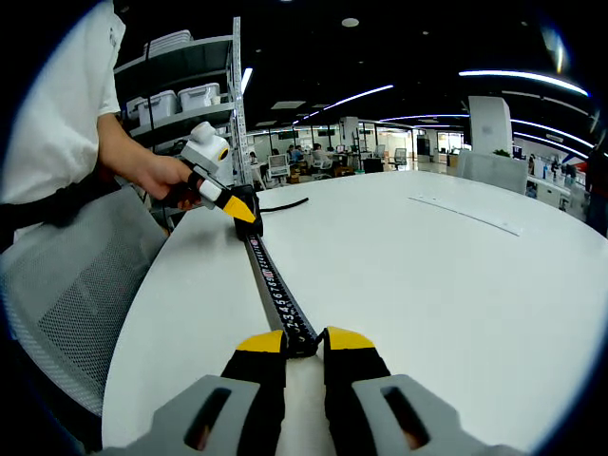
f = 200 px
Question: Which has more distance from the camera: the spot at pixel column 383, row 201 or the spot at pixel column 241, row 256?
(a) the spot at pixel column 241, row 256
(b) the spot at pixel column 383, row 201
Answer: (b) the spot at pixel column 383, row 201

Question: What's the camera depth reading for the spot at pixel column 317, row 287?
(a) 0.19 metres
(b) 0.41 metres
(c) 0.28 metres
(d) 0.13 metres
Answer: (a) 0.19 metres

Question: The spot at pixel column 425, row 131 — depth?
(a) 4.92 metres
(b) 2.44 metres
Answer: (a) 4.92 metres

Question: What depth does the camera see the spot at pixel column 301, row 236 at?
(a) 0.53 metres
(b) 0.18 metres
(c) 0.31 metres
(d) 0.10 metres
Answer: (c) 0.31 metres

